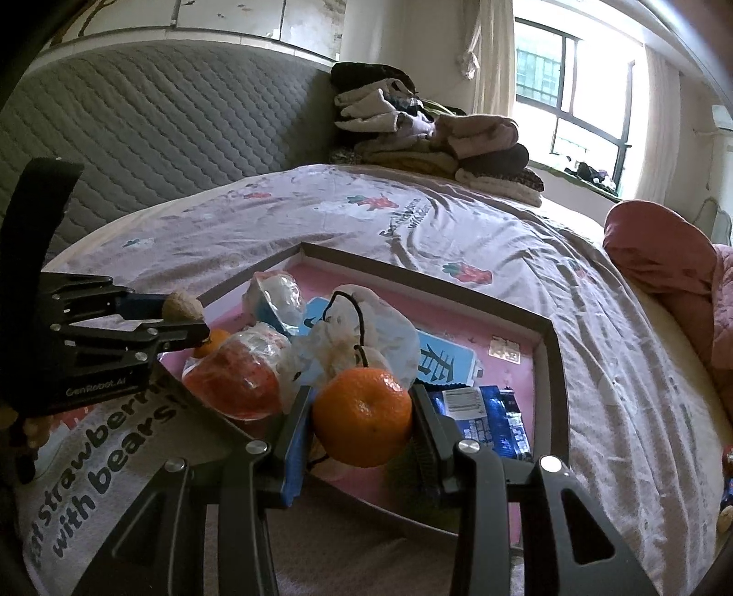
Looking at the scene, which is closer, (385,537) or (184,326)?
(385,537)

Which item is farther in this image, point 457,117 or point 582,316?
point 457,117

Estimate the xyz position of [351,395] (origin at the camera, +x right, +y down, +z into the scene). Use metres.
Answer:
(-0.004, 0.027, 0.099)

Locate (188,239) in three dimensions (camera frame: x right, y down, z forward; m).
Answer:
(-0.289, -0.134, 0.385)

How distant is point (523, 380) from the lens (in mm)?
211

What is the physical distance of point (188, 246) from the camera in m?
0.37

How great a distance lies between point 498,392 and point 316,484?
0.11m

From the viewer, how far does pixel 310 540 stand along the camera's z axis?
110mm

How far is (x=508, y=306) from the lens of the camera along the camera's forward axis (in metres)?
0.26

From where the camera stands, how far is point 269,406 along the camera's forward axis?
0.495ft

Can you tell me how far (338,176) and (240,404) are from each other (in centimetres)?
77.3

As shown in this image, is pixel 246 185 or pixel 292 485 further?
pixel 246 185

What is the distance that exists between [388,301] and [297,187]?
1.676ft

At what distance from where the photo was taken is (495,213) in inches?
24.17

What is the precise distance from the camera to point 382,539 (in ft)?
0.38

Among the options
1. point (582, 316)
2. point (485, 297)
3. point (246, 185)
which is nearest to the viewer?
point (485, 297)

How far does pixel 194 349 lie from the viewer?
0.575 ft

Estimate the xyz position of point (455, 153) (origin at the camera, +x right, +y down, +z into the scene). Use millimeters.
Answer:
(377, -688, 970)

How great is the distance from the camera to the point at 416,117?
108.2 centimetres

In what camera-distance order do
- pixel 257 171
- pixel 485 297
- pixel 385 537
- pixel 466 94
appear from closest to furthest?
pixel 385 537 → pixel 485 297 → pixel 257 171 → pixel 466 94

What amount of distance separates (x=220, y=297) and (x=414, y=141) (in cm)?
118.8

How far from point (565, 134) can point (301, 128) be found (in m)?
3.06

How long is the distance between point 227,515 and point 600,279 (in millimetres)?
633
